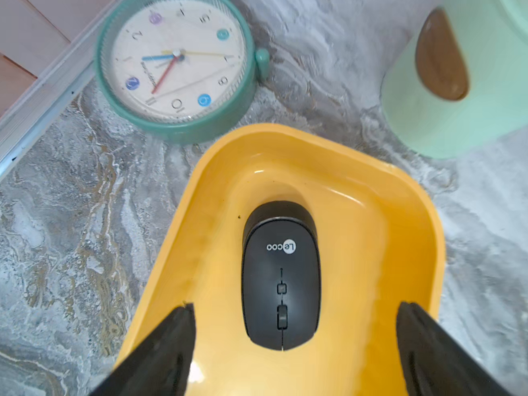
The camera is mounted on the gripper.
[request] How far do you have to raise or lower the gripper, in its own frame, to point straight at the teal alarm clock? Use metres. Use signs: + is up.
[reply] 0.052
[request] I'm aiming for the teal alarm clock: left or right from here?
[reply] left
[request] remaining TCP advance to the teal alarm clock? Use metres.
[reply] 0.168
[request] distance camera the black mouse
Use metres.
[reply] 0.192
